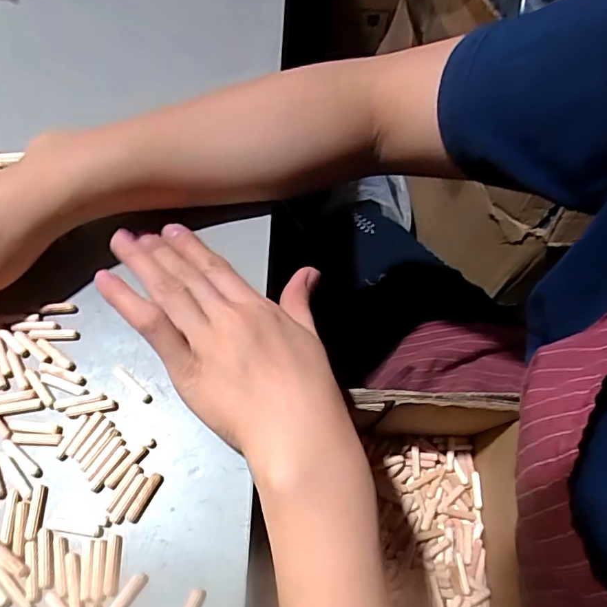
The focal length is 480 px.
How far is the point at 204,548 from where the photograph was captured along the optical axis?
9.35 inches

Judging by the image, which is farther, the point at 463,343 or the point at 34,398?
the point at 463,343

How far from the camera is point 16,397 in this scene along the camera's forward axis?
0.266 m

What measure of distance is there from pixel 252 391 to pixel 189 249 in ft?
0.384

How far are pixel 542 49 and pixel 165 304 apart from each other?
23.7cm

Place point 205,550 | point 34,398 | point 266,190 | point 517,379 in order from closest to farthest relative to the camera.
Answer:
point 205,550
point 34,398
point 266,190
point 517,379

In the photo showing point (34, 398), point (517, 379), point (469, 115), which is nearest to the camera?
point (34, 398)

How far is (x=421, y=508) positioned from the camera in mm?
375

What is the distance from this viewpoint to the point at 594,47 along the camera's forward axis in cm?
26.6

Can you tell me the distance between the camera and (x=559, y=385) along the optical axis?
0.250 m

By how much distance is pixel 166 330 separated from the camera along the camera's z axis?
24.1 cm

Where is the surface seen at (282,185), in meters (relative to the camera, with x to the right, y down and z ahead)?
(-0.016, -0.077, 0.336)

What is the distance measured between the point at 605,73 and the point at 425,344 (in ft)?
0.994

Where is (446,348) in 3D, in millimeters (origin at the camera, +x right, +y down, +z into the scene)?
(142, 49, 506)

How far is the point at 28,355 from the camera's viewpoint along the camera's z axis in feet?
0.925

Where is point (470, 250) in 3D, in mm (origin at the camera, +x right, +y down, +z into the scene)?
(203, -60, 642)

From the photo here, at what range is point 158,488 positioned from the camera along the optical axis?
0.250m

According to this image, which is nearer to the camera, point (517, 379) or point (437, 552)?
point (437, 552)

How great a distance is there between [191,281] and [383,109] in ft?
0.559

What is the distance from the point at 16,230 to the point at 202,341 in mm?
127

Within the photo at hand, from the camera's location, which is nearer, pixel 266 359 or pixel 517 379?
pixel 266 359

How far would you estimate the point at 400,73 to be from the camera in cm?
34.3

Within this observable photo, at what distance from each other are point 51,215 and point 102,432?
0.130 metres
